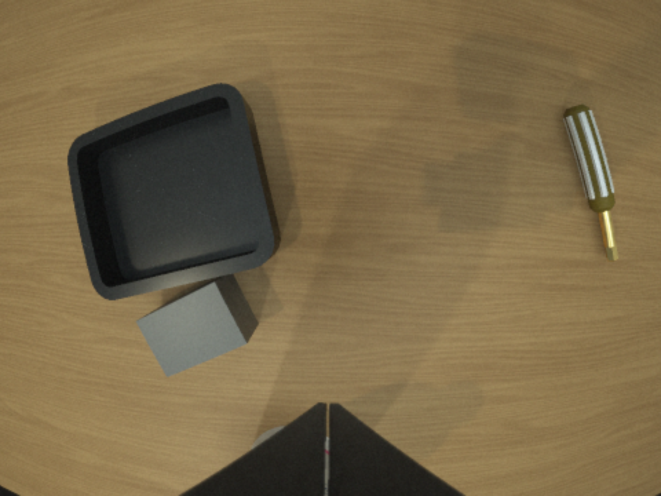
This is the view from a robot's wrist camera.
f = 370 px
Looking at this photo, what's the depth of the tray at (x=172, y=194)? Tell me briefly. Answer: It's about 194 millimetres away.
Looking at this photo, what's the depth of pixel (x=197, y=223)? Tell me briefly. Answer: It's about 195 millimetres away.
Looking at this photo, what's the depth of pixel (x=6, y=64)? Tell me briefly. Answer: It's about 183 millimetres away.
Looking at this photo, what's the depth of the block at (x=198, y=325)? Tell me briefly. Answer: It's about 171 millimetres away.
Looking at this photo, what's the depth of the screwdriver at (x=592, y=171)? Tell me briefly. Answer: It's about 182 millimetres away.
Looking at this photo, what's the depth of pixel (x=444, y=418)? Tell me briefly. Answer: It's about 213 millimetres away.
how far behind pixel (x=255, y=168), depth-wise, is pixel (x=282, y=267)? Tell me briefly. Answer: 31 millimetres, approximately.
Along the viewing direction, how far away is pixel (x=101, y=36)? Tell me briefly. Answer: Pixel (x=101, y=36) sits about 184 millimetres away.
